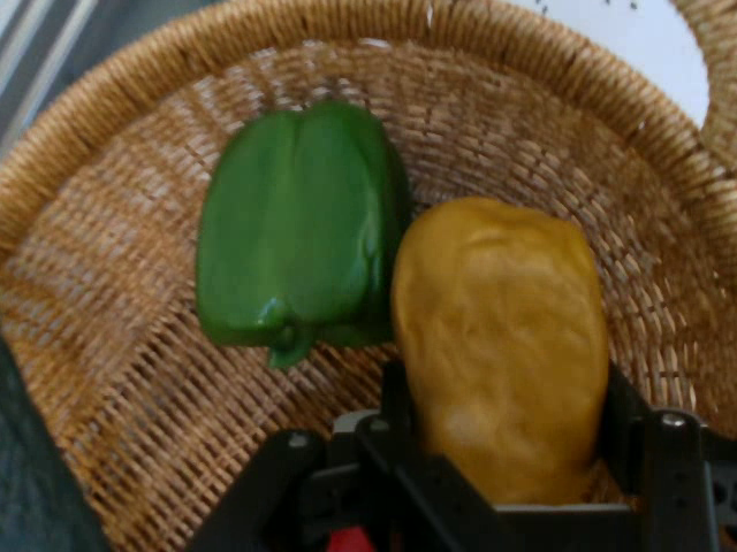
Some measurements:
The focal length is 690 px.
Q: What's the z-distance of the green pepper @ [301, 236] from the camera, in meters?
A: around 0.213 m
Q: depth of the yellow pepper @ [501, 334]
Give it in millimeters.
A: around 156 mm
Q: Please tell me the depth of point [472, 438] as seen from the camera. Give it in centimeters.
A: around 15.4 cm
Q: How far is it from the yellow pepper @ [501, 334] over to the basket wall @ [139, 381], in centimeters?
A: around 17.6 cm
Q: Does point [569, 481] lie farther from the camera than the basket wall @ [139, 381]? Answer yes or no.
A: no
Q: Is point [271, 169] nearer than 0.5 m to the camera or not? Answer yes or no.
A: yes
